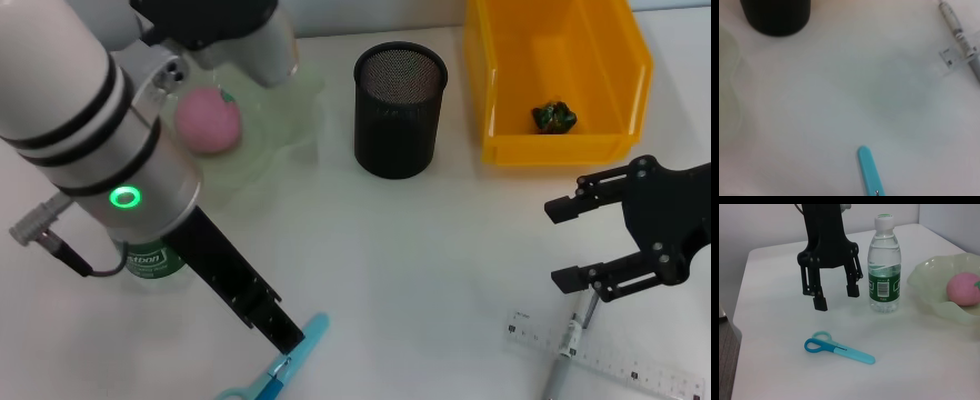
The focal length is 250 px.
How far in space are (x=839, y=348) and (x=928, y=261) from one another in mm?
273

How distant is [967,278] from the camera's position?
454mm

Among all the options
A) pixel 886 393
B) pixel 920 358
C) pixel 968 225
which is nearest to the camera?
pixel 886 393

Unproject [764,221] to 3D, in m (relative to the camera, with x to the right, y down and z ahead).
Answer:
(-0.282, -0.261, 0.805)

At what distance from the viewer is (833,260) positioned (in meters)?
0.35

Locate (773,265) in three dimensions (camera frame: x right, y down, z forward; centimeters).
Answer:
(-22.3, -10.6, 70.4)

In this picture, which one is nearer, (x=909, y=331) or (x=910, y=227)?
(x=909, y=331)

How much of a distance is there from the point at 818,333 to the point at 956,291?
0.26m

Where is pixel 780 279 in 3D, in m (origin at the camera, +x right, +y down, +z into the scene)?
(-0.181, -0.058, 0.629)

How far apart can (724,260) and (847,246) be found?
63.1 centimetres

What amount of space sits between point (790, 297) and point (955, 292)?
343 mm

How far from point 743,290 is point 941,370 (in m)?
0.47

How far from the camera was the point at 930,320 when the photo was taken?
0.46m

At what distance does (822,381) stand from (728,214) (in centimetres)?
64.8

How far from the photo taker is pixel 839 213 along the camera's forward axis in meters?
0.34

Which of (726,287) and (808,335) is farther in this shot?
(726,287)

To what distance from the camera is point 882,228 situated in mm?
398

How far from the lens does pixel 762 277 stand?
0.65m

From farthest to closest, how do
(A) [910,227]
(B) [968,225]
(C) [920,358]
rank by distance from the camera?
(A) [910,227]
(B) [968,225]
(C) [920,358]

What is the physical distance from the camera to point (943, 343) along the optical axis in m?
0.41

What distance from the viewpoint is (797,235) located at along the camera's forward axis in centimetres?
85.7

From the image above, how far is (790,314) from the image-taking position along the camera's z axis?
1.645ft
